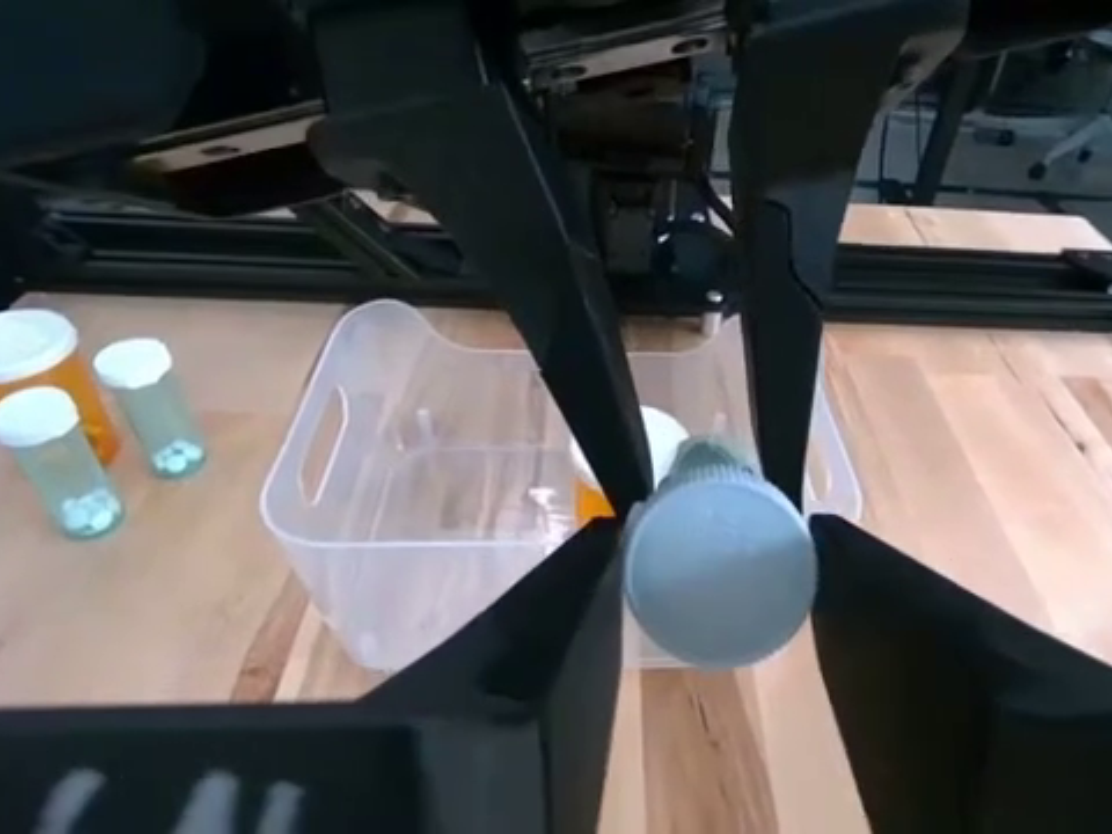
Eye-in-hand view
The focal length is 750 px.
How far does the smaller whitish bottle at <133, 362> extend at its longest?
Approximately 2.5 in.

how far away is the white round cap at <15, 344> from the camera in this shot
11.8 in from the camera.

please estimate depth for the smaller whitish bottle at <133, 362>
The depth is 12.0 in.

